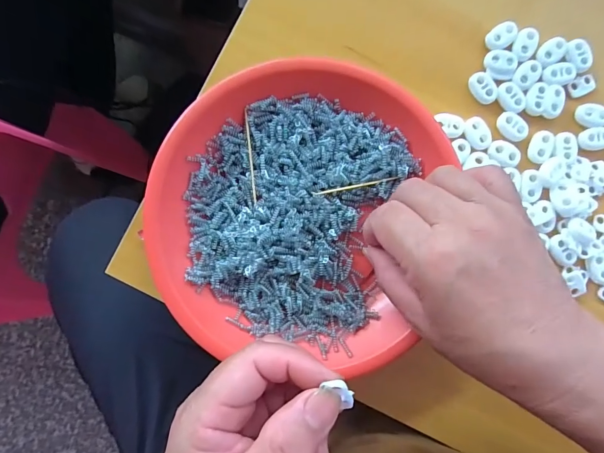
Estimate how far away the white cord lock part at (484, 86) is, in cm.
24.8
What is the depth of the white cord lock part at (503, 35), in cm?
24.8
